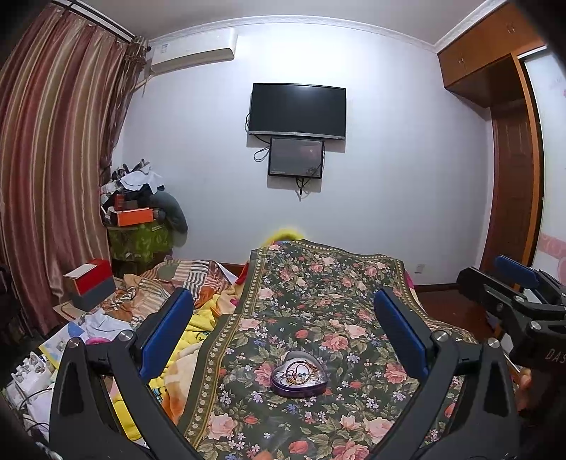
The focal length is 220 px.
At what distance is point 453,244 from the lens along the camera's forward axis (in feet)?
5.383

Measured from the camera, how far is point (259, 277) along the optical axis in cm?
77.8

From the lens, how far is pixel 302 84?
138.4cm

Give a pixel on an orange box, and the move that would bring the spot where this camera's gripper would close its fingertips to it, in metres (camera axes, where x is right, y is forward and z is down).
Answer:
(137, 216), offset (-1.018, 1.129, -0.112)

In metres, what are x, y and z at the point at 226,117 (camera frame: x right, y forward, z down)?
(-0.452, 1.527, -0.873)

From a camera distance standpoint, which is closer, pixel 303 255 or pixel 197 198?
pixel 303 255

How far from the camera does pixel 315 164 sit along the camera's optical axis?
4.939 feet

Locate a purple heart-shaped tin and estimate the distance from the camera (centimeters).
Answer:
[298,378], 31.3 centimeters

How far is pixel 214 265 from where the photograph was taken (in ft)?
3.703

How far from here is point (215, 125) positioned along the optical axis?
1543mm

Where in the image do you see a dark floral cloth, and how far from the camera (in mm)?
(317, 300), 699 mm

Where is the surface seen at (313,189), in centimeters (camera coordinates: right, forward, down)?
(22.4, 162.1, -28.8)

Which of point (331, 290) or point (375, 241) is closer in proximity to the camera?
point (331, 290)

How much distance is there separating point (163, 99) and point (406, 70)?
7.283ft

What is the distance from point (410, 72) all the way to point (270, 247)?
77.39 inches

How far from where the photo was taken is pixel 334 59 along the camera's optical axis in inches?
53.87

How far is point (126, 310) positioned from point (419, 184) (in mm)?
2086

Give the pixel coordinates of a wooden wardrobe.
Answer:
[509,170]

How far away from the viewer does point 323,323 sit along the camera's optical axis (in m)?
0.474

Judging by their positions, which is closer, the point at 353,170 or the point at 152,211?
the point at 152,211

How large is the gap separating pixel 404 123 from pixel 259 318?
1.794m
